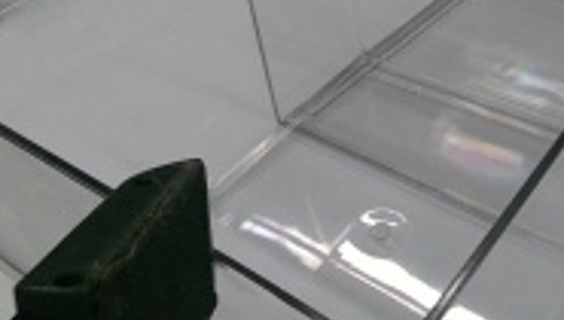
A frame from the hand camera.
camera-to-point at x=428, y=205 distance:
23.8 cm
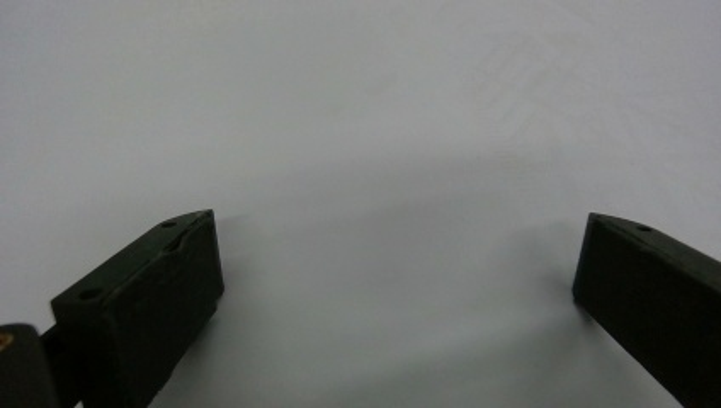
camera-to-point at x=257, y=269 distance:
11.3 cm
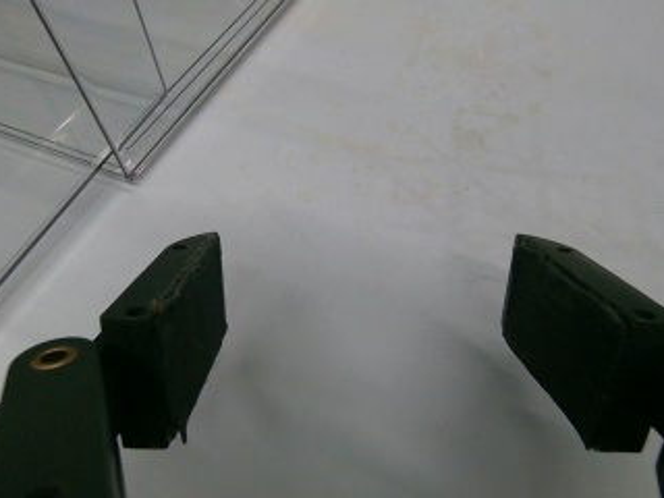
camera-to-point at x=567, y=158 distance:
15.1 cm
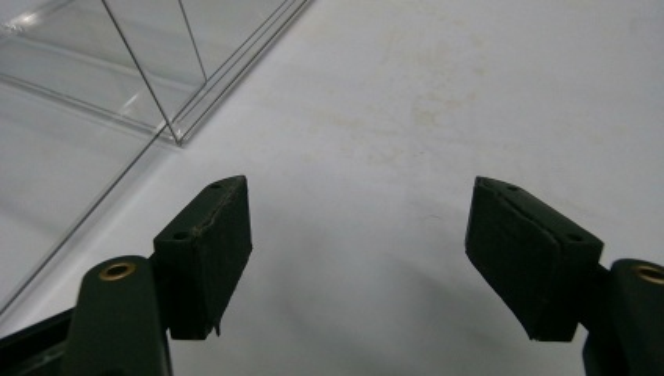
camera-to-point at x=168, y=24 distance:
20.4 cm
